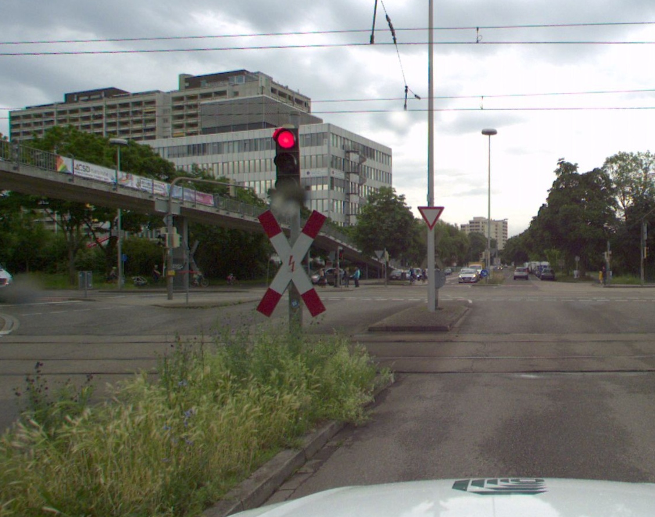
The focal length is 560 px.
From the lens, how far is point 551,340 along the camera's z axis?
11002mm

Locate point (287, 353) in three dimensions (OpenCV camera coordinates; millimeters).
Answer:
(-343, 1022, 6492)

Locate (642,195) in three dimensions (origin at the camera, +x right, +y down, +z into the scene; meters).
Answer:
(34.03, -6.90, 54.67)

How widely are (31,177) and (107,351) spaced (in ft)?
65.2

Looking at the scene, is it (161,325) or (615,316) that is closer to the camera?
(615,316)

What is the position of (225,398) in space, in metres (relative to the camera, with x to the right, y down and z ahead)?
(-0.81, 1.22, 5.44)

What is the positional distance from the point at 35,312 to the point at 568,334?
18602mm

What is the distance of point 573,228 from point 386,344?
184ft

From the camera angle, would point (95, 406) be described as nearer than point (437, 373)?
Yes

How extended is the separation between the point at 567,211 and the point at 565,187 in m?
3.99

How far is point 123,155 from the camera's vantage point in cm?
6168

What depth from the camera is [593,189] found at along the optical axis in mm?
62567

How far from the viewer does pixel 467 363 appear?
28.5ft

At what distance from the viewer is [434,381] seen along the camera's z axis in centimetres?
737

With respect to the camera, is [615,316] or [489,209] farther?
[489,209]

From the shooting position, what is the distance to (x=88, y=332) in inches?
637

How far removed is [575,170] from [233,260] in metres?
40.2

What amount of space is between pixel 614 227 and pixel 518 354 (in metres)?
57.3

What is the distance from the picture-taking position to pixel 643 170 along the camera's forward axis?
193 feet

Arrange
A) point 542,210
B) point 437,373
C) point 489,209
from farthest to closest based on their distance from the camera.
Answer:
point 542,210, point 489,209, point 437,373

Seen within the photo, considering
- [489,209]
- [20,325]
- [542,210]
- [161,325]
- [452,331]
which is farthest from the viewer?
[542,210]

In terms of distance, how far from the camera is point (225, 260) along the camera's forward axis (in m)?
67.0

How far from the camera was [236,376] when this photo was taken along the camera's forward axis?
564 cm
